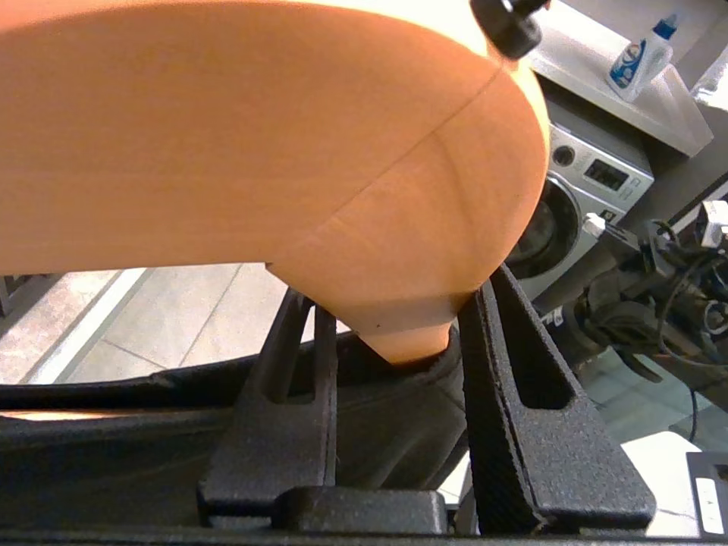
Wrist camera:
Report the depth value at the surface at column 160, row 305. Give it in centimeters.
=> ~155.0 cm
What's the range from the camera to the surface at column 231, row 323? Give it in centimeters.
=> ~161.6 cm
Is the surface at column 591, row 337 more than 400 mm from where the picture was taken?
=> yes
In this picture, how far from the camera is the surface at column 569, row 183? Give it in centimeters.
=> ~145.7 cm
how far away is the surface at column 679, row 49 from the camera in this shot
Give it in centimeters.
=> ~168.7 cm
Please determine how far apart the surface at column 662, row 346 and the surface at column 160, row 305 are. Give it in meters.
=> ~1.382 m
